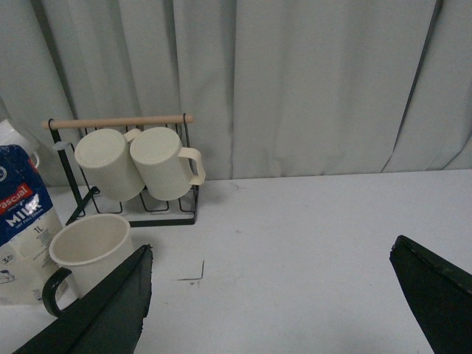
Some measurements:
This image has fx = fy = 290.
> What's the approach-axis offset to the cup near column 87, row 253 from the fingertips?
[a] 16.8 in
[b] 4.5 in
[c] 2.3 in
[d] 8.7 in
[d] 8.7 in
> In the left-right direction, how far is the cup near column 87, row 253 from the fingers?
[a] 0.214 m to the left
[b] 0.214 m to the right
[a] 0.214 m to the left
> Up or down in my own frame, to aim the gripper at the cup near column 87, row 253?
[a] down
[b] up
[a] down
